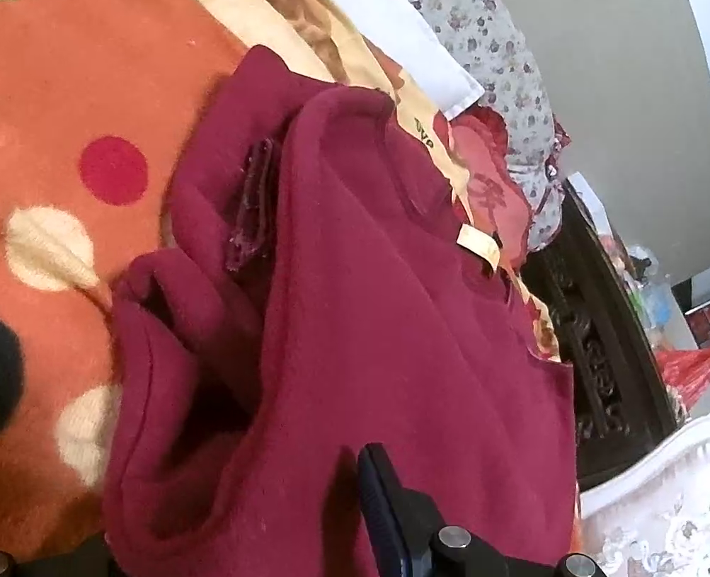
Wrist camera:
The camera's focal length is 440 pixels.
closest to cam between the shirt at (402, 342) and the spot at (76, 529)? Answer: the spot at (76, 529)
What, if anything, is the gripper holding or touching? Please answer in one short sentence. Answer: The gripper does not appear to be holding anything, although its finger is at the maroon fabric.
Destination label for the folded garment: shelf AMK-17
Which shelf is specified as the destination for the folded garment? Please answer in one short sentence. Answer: The specified destination is shelf AMK-17.
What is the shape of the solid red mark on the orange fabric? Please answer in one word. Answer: Circle
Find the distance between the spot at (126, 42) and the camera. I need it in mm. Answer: 147 millimeters
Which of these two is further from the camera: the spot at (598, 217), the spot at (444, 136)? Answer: the spot at (598, 217)
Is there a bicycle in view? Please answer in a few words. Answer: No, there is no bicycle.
